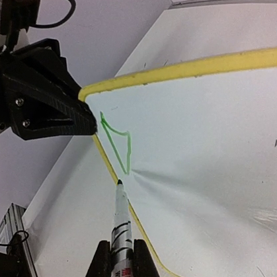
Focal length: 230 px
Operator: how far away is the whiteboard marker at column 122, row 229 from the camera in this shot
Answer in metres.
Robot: Approximately 0.100 metres.
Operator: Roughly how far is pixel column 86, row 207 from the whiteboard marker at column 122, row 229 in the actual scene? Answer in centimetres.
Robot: The distance is about 32.1 centimetres.
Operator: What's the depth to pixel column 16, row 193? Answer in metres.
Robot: Roughly 0.547 metres from the viewpoint.
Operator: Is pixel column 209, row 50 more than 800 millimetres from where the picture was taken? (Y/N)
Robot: N.
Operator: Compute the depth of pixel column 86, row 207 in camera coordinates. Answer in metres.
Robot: I'd say 0.397 metres.
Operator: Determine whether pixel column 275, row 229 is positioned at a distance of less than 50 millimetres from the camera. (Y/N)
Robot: N.
